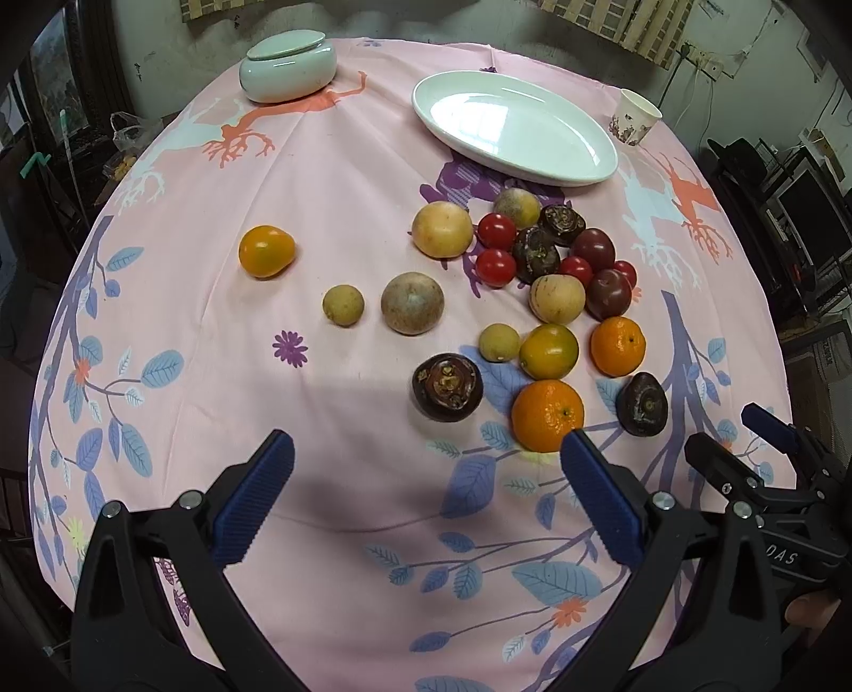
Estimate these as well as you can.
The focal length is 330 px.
If fog creeps into the image from the bottom edge, which of the orange-yellow tomato near (267, 248) or the dark purple fruit near (448, 382) is swallowed first?
A) the dark purple fruit
B) the orange-yellow tomato
Answer: A)
Reading the picture as a north-up map, is the orange-yellow tomato near (267, 248) further south than the dark purple fruit near (448, 382)?
A) no
B) yes
Answer: A)
Is the list [the dark purple fruit near (448, 382), the orange-yellow tomato near (267, 248)] already sorted by image x from smallest to largest, with x growing rightward?
A) yes
B) no
Answer: B)
If the aim is to nudge the dark purple fruit near (448, 382) so it ends up further from the orange-yellow tomato near (267, 248), should the gripper contact the dark purple fruit near (448, 382) on its left or right side from the camera's perspective?
A) right
B) left
Answer: B)
